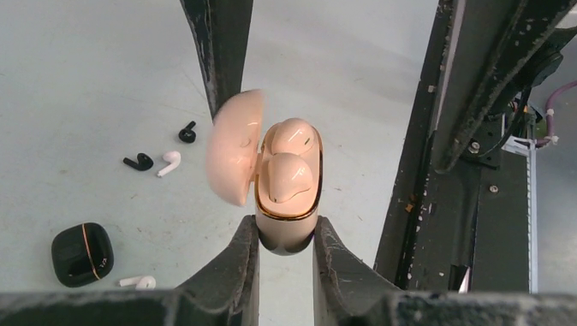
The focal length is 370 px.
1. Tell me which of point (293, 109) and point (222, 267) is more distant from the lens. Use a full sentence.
Comparing point (222, 267) and point (293, 109), the more distant object is point (293, 109).
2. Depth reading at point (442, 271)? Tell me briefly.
Looking through the camera, point (442, 271) is about 35.2 cm away.
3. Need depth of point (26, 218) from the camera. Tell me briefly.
In camera coordinates, point (26, 218) has a depth of 33.8 cm.
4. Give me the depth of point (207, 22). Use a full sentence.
The distance between the camera and point (207, 22) comes out to 12.3 cm.
